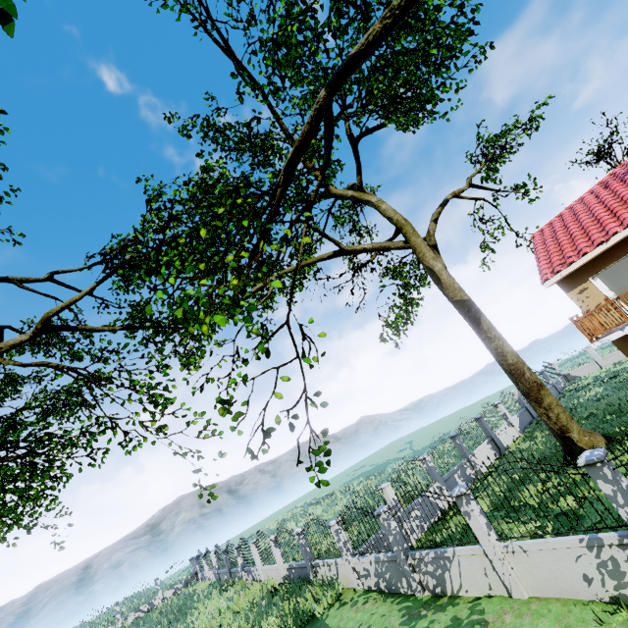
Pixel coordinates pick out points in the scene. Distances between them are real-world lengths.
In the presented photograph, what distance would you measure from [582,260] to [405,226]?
7842 millimetres

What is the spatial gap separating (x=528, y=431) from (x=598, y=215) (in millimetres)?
14378

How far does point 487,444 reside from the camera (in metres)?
19.2

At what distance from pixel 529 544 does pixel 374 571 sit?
6117 mm

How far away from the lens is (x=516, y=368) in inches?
555

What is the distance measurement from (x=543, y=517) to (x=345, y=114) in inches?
817

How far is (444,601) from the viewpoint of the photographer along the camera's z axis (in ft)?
27.6

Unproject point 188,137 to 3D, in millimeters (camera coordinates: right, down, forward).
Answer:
(-8728, -12288, 21906)

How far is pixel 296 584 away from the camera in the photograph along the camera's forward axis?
48.9 feet

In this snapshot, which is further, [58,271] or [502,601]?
[58,271]

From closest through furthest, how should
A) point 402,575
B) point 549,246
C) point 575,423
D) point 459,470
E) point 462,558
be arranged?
point 462,558 → point 402,575 → point 575,423 → point 549,246 → point 459,470

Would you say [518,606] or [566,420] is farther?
[566,420]

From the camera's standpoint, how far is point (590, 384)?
2498cm

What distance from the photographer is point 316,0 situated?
7414mm

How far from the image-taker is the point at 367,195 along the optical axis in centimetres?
1878

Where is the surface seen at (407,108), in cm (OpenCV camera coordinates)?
(500, -1097, 1675)

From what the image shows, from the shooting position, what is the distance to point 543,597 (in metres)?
6.78

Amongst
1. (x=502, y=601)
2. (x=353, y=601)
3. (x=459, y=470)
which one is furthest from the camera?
(x=459, y=470)

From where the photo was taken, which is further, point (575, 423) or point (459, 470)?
point (459, 470)

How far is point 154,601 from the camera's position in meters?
28.5

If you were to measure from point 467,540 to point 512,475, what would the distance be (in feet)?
16.9

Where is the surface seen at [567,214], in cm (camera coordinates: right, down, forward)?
(1348, -529, 1669)

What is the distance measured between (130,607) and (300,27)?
50.1 meters
